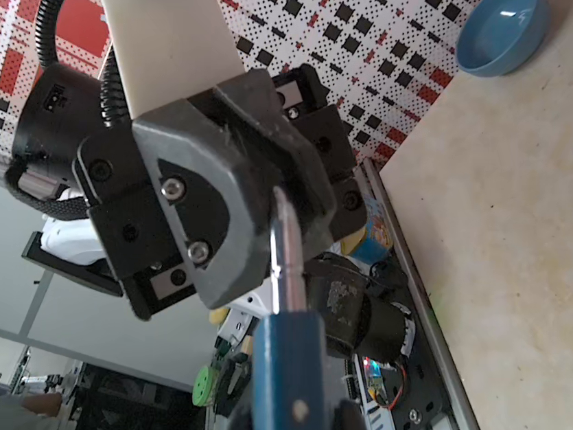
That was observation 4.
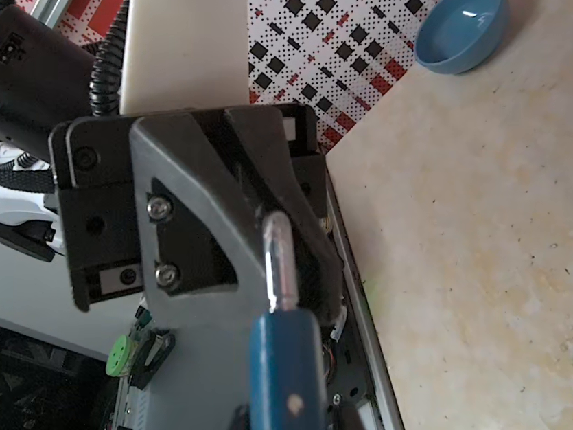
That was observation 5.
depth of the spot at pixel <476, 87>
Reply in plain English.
Looks like 521 mm.
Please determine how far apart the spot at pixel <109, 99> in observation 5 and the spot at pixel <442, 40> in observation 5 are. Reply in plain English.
That's roughly 512 mm.
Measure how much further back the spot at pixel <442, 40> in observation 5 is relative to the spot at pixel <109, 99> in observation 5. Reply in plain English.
403 mm.
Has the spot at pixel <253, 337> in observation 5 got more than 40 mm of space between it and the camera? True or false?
True
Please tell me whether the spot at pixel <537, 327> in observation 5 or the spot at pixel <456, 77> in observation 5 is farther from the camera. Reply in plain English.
It would be the spot at pixel <456, 77> in observation 5.
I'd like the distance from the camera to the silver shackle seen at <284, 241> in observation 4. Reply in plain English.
Roughly 95 mm.
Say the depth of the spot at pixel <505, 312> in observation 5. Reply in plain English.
About 393 mm from the camera.
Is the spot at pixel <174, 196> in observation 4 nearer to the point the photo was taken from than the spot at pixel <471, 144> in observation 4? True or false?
True
